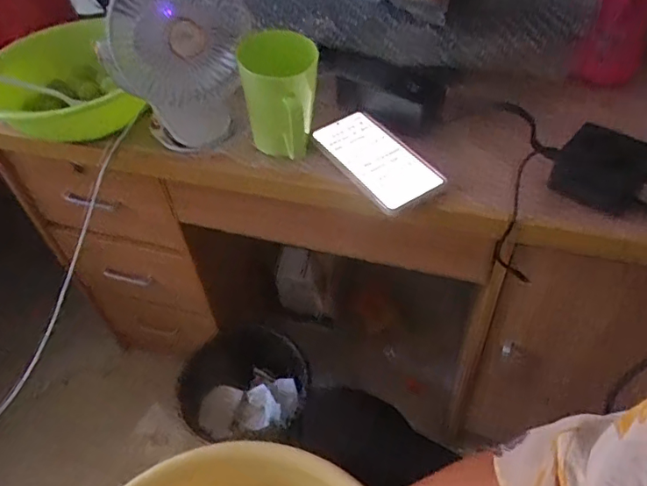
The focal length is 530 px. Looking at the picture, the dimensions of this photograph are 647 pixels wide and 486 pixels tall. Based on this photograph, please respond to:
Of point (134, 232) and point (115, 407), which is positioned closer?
point (134, 232)

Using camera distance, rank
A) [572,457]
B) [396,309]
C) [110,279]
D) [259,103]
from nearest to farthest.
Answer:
[572,457], [259,103], [110,279], [396,309]

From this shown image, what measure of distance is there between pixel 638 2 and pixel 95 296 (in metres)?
1.050

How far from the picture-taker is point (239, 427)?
1018 millimetres

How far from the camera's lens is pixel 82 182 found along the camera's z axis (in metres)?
0.814

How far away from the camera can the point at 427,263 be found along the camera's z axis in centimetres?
70.3

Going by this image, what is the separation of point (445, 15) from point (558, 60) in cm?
15.8

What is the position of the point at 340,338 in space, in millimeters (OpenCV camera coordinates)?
(41, 230, 1273)

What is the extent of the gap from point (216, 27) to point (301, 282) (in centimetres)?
69.6

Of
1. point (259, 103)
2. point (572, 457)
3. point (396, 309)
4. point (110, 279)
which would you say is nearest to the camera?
point (572, 457)

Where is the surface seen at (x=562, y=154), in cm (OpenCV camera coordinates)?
(23.4, -8.6, 51.7)

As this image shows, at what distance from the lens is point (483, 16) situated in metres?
0.596

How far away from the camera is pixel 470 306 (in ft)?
3.800

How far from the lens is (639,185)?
1.751 feet

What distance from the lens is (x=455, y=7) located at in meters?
0.574

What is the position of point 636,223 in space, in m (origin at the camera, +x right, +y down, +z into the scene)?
(0.305, -0.019, 0.513)

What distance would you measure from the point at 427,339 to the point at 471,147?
0.726 metres

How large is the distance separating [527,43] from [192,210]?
0.487 meters

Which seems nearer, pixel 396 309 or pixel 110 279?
pixel 110 279

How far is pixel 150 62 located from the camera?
0.558 meters

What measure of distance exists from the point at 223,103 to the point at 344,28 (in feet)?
0.573

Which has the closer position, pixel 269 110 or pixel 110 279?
pixel 269 110

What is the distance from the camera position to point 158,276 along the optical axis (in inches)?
38.37
